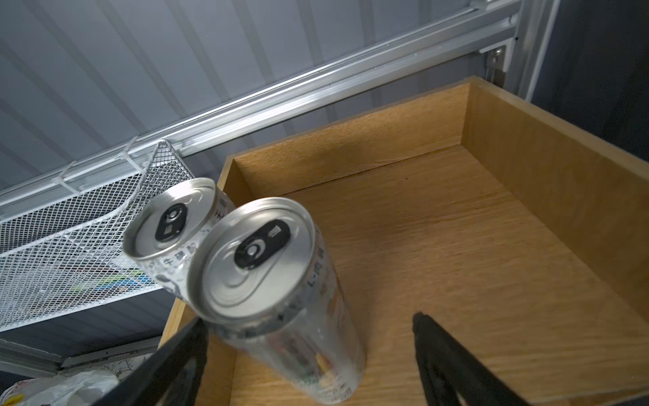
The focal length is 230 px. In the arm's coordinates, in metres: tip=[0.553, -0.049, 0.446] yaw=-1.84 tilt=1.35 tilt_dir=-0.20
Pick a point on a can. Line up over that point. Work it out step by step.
Can: at (181, 215)
Spot straight below the gripper: (310, 327)
Error right in the picture ≈ -0.059 m
Error up in the picture ≈ 0.046 m
Picture right, in the arm's axes = (cos(yaw), sin(yaw)) = (cos(-1.84), sin(-1.84)) = (-0.266, -0.964)
Picture up, in the arm's axes = (-sin(yaw), cos(yaw)) = (0.964, -0.266)
Move = error right × picture right + error up × picture up = -0.059 × (-0.266, -0.964) + 0.046 × (0.964, -0.266) = (0.060, 0.045) m
New position = tip + move = (0.553, -0.049) + (0.060, 0.045) = (0.613, -0.004) m
Distance to move = √(0.060² + 0.045²) = 0.075 m
Lined up before moving (within 0.02 m)? 0.075 ≥ 0.02, so no
